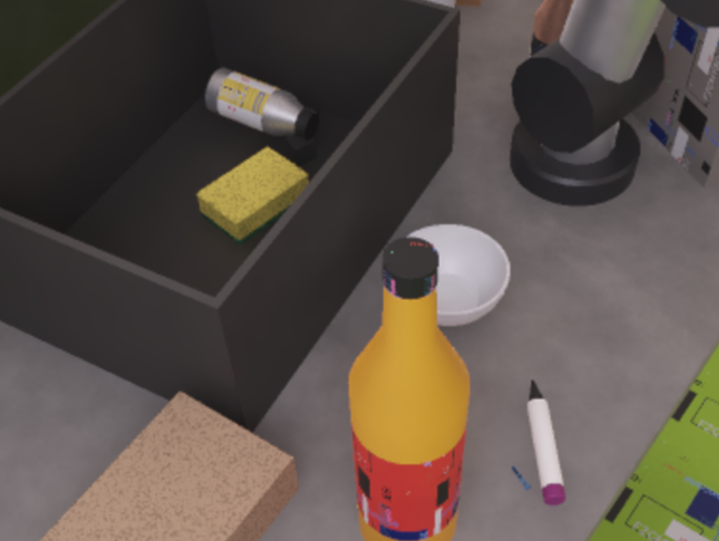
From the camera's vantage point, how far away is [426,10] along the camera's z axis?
88.6 cm

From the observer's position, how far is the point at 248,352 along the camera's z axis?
715 mm

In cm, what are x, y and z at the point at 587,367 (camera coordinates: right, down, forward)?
(19.8, 8.4, 80.9)

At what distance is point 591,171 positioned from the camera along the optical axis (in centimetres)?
92.2

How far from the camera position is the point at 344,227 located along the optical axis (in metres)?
0.803

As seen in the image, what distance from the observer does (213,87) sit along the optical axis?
3.224 ft

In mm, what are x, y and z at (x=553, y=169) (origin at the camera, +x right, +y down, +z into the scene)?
(190, -98, 926)

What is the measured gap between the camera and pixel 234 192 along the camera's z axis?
3.019 feet

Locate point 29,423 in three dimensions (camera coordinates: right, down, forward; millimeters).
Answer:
(-282, 130, 791)

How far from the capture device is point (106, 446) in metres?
0.773

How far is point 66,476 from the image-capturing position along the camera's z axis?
29.72 inches

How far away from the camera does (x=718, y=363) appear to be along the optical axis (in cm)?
181.2
